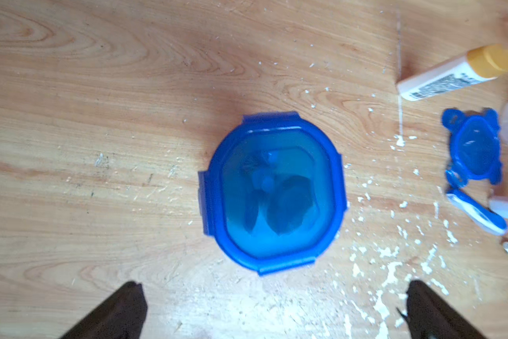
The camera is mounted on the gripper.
fingertips to the lidded tub near column 273, row 190 (mm): 63
